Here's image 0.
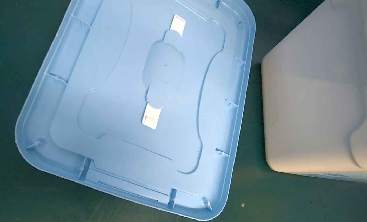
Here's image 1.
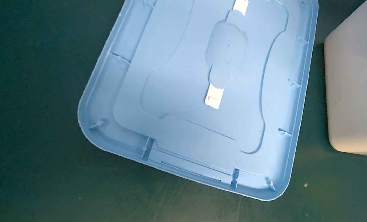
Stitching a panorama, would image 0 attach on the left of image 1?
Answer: no
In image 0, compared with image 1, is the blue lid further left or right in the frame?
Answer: left
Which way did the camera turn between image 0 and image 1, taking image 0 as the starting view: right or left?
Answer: left
